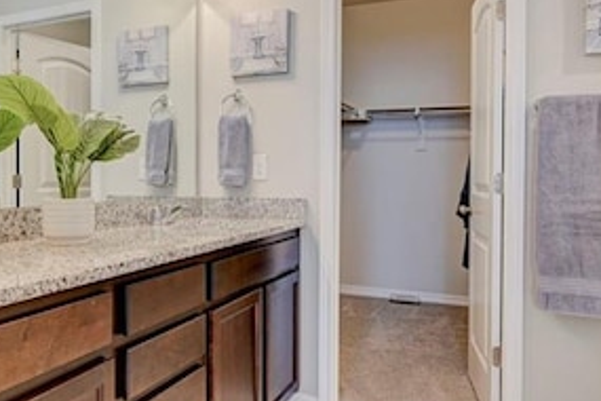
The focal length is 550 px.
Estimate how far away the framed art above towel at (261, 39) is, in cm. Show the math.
Opposite edges: (262, 11), (261, 77)
Actual size: about 30.3 cm
Size in the image = sqrt((262 - 261)^2 + (77 - 11)^2) = 66 px
Distance = focal length * actual size / size in the image = 550 * 30.3 / 66 = 252.5 cm
